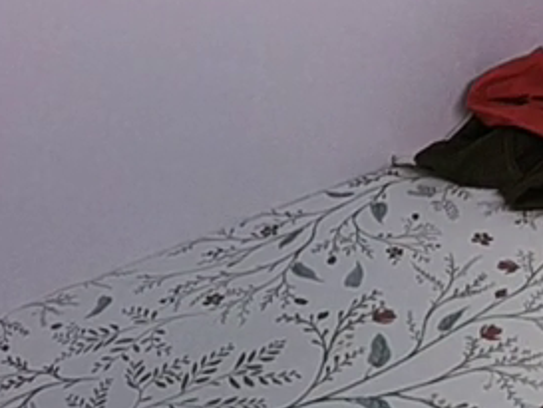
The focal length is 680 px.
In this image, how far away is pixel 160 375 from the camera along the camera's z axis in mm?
437

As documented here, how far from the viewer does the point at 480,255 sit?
496 millimetres

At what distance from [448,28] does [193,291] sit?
324mm

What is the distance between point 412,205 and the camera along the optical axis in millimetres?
568

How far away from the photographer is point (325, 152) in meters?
0.594

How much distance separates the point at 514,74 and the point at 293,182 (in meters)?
0.232

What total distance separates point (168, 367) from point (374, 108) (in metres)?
0.295

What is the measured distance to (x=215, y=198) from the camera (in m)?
0.566

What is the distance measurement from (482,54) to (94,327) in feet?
1.401

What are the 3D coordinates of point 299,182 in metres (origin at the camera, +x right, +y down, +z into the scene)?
(0.024, -0.019, 0.596)

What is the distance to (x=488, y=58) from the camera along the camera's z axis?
62.4 cm

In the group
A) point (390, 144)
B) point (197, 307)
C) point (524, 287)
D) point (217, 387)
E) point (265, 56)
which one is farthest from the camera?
point (390, 144)

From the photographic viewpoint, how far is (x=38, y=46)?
1.497 ft

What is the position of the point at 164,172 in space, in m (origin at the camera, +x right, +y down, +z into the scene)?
(-0.086, -0.026, 0.539)

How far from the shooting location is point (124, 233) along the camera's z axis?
21.40 inches

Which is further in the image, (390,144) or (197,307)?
(390,144)

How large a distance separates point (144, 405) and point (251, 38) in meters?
0.285

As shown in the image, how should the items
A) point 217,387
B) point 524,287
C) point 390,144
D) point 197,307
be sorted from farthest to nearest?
point 390,144 > point 197,307 > point 524,287 > point 217,387

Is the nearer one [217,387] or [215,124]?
[217,387]

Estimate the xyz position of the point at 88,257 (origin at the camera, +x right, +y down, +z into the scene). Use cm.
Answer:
(-14.9, 4.2, 54.0)

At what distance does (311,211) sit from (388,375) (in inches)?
8.08

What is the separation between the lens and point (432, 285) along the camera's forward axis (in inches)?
18.67

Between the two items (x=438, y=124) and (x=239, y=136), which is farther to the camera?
(x=438, y=124)
